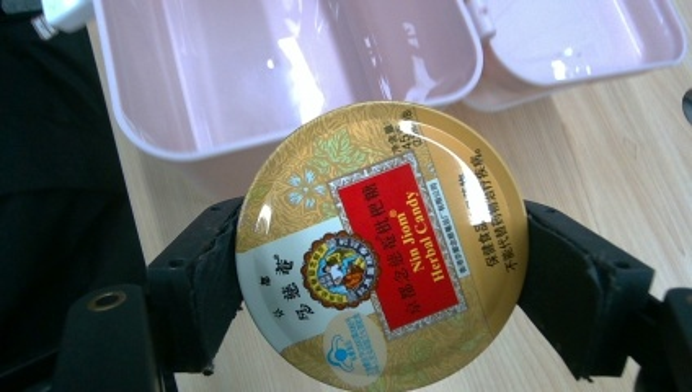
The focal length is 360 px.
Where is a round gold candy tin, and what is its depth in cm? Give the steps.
Position in the image: (382, 244)
Edges: (237, 245), (526, 245)
Size in pixels = 526 - 237 = 289 px
Real size ≈ 6.6 cm
Depth = focal length × real size / size in pixels = 360 × 6.6 / 289 = 8.2 cm
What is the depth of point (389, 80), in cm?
27.0
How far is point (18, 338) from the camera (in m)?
0.262
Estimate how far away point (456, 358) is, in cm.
8.1
